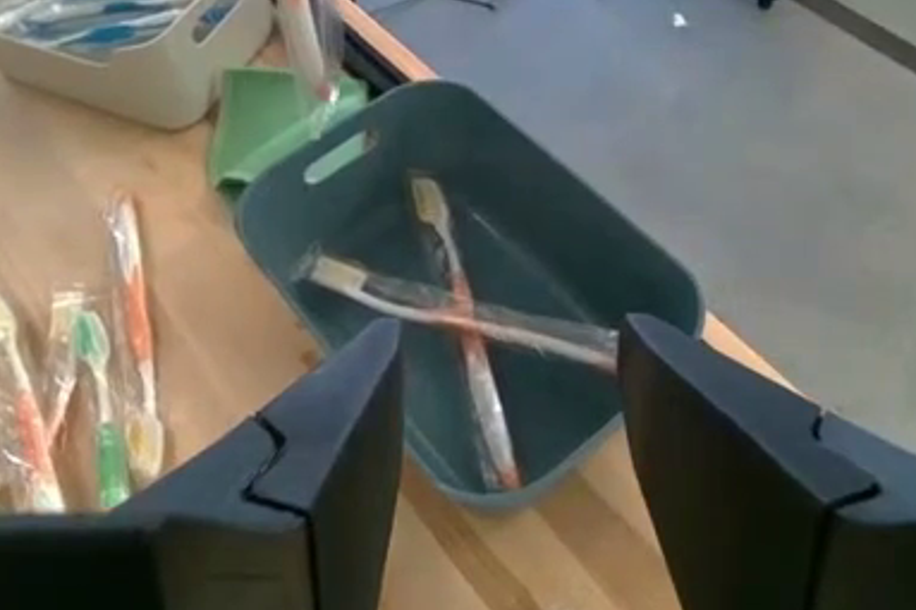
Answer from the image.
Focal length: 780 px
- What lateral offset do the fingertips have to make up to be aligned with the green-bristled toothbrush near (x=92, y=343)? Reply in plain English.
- Compared with the fingertips, the green-bristled toothbrush near (x=92, y=343) sits off to the side by 0.20 meters to the left.
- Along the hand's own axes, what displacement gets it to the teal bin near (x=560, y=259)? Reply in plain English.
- Using the gripper's own axes, the move from the fingertips to the teal bin near (x=560, y=259) is 0.05 meters to the right, 0.11 meters down and 0.28 meters forward.
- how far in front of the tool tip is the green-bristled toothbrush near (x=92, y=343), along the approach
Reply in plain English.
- Depth-wise, along the approach, the green-bristled toothbrush near (x=92, y=343) lies in front of the fingers by 0.26 meters.
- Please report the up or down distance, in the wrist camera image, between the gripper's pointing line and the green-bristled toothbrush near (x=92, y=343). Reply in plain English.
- In the wrist camera image, the vertical offset of the green-bristled toothbrush near (x=92, y=343) from the gripper's pointing line is 0.15 meters down.
